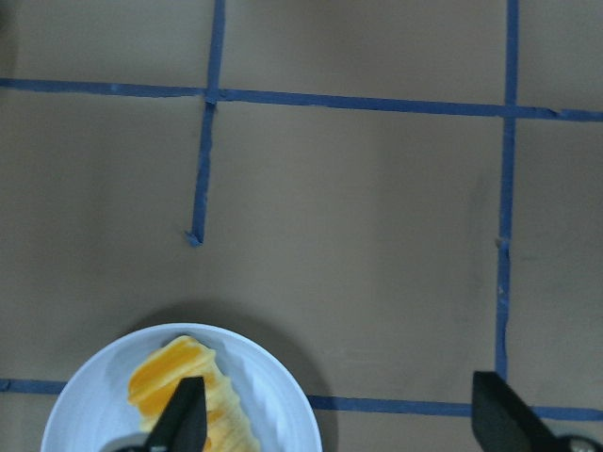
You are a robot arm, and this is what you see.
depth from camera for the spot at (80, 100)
350mm

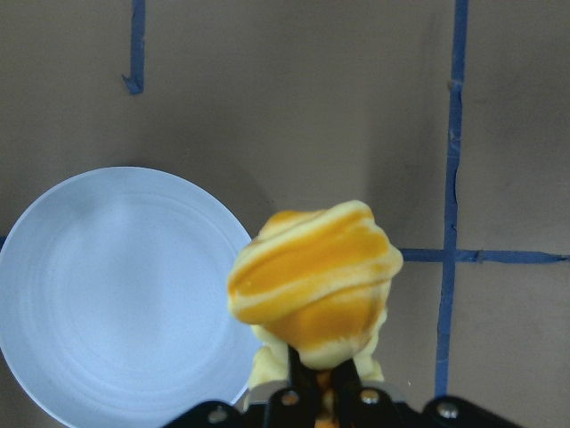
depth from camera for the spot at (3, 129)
312mm

